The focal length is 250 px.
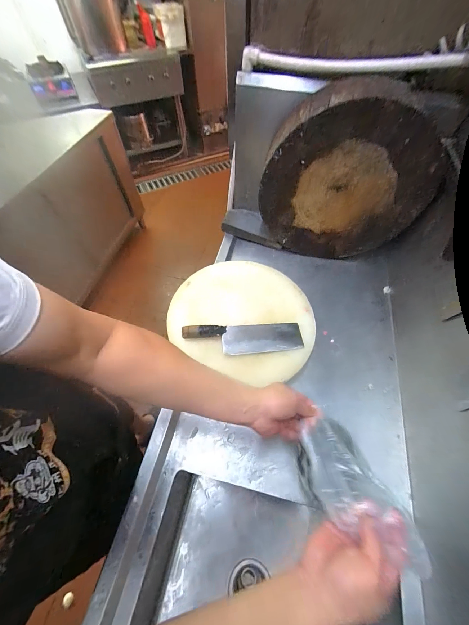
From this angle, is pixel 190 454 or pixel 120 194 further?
pixel 120 194

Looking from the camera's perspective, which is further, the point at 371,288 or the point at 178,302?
the point at 371,288

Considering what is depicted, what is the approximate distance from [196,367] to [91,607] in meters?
0.446

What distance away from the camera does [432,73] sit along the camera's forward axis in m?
0.522

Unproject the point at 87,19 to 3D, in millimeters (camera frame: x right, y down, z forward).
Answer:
(-901, -1792, 1506)

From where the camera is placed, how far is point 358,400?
59.7cm

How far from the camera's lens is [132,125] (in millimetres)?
2013

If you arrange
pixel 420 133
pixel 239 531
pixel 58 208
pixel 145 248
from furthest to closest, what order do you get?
pixel 145 248, pixel 58 208, pixel 239 531, pixel 420 133

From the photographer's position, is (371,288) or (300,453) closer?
(300,453)

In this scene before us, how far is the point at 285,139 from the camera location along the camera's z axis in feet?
1.835

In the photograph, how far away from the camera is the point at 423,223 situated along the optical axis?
25.24 inches

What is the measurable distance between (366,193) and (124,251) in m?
1.630

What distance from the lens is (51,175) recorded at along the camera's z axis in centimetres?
127.0

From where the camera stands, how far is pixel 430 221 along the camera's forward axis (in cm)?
61.9

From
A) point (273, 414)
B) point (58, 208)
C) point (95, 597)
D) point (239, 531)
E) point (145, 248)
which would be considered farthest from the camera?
point (145, 248)

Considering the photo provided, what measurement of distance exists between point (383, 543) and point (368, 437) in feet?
0.956

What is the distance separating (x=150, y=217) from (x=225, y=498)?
6.140 feet

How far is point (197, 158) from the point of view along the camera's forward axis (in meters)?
2.332

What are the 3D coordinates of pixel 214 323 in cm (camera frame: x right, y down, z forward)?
(-5.0, 2.9, 63.1)

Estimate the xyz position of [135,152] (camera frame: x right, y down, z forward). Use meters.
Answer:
(-0.876, -1.416, 2.171)

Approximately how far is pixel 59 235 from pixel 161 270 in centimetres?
60.3

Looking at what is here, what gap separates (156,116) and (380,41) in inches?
79.51

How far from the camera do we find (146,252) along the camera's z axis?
178.2 cm
